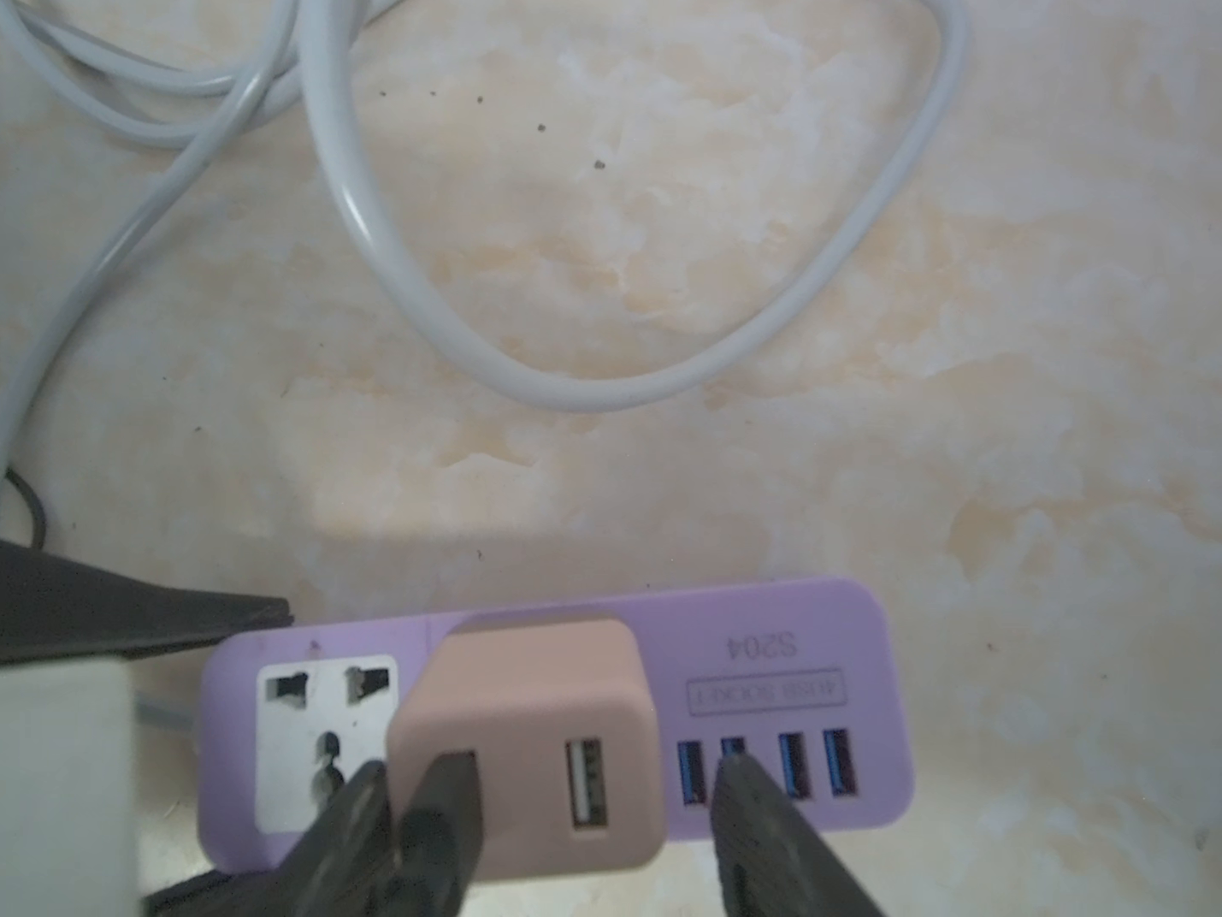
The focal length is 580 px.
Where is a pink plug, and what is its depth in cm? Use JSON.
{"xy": [529, 690], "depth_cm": 8.2}
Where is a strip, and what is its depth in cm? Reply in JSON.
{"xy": [769, 690], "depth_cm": 11.5}
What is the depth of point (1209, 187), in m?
0.164
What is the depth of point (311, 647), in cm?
13.1
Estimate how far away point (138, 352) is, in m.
0.180
